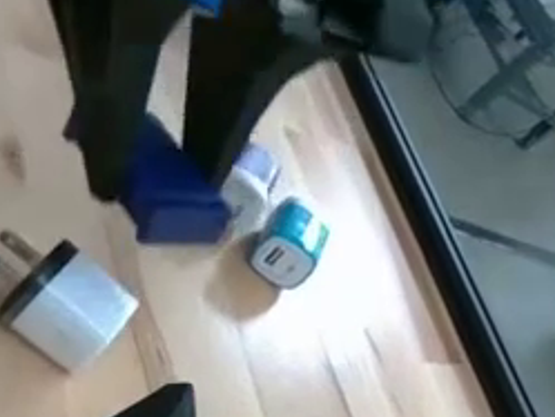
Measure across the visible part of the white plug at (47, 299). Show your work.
Actual size ≈ 3.3 cm
Edges: (22, 335), (81, 254)
Size in the image = √((81 − 22)² + (335 − 254)²) = 100 px
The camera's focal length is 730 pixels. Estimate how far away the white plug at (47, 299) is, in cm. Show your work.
Distance from the camera = focal length × actual size / size in the image = 730 × 3.3 / 100 = 24.1 cm
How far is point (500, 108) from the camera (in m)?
3.59
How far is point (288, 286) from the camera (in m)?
0.36
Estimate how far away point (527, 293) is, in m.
2.85
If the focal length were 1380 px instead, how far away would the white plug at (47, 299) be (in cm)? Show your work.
Distance from the camera = focal length × actual size / size in the image = 1380 × 3.3 / 100 = 45.5 cm
